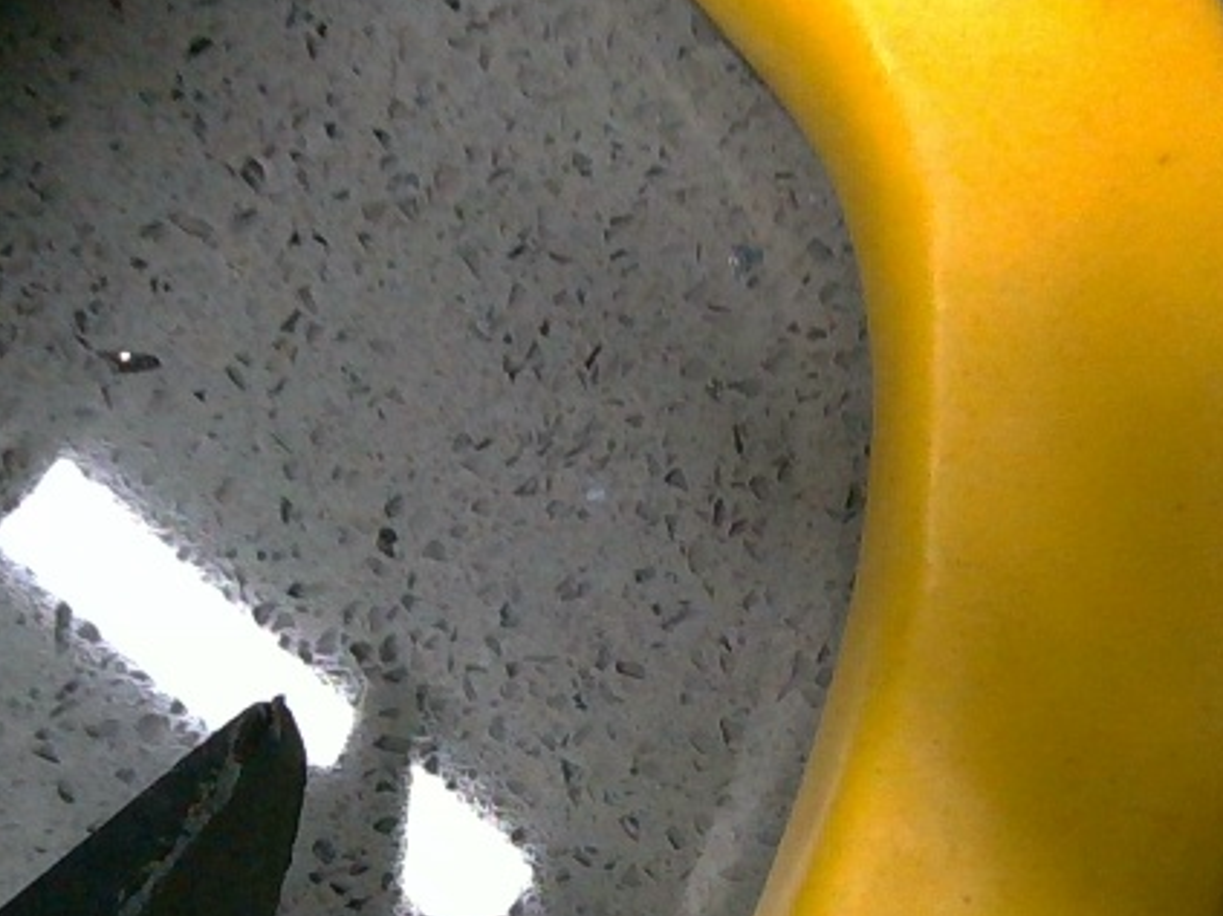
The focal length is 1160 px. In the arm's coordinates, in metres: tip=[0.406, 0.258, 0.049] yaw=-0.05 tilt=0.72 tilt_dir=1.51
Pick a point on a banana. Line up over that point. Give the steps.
Banana: pixel (975, 4)
Going straight down, the gripper lands at: (709, 720)
Gap right in the image ≈ 0.020 m
Gap up in the image ≈ 0.061 m
Image right, in the arm's axes = (cos(yaw), sin(yaw)) = (cos(-0.05), sin(-0.05)) = (0.999, -0.050)
Image up, in the arm's axes = (-sin(yaw), cos(yaw)) = (0.050, 0.999)
Move = gap right × image right + gap up × image up = 0.020 × (0.999, -0.050) + 0.061 × (0.050, 0.999) = (0.023, 0.060) m
Target = tip + move = (0.406, 0.258) + (0.023, 0.060) = (0.429, 0.318) m
Distance to move = √(0.023² + 0.060²) = 0.064 m
Lined up before moving (within 0.02 m)? 0.064 ≥ 0.02, so no
